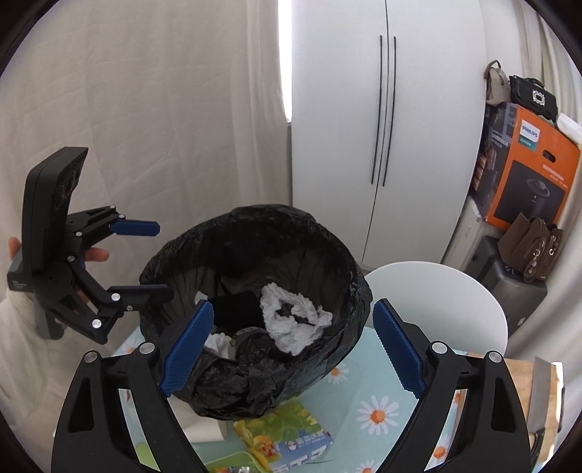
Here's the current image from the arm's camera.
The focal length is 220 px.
What's the camera depth reading for point (284, 182)? -> About 1.270 meters from the camera.
How far from the camera would you say point (114, 241) is? -> Close to 0.445 meters.
Determine whether point (333, 313) or point (249, 109) is closer to the camera. -> The nearer one is point (333, 313).
I'd like the distance from the camera to point (330, 72). -> Roughly 0.848 meters.
